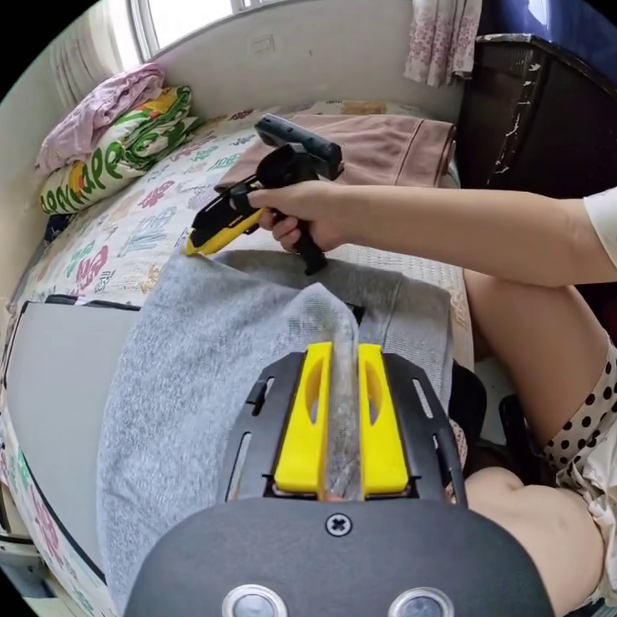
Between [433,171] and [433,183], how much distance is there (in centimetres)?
3.9

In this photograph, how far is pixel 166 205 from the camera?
27.47 inches

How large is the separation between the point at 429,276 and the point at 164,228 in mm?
699

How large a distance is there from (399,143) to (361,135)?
3.92 inches

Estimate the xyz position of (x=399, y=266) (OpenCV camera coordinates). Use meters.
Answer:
(0.155, -0.075, 0.385)

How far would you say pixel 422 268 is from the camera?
37.8 centimetres

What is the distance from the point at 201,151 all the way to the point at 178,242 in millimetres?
756

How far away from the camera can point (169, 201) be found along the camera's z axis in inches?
27.90

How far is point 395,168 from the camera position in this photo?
46.8 centimetres

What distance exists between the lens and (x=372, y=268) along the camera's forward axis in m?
0.38

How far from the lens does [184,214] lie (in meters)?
0.62

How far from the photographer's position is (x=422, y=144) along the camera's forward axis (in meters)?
0.48

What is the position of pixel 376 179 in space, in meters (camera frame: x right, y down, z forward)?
(0.136, -0.282, 0.455)

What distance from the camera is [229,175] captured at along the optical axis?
0.56 meters

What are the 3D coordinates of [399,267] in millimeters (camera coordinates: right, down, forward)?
(154, -74, 384)

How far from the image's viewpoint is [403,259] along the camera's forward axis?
1.289 ft
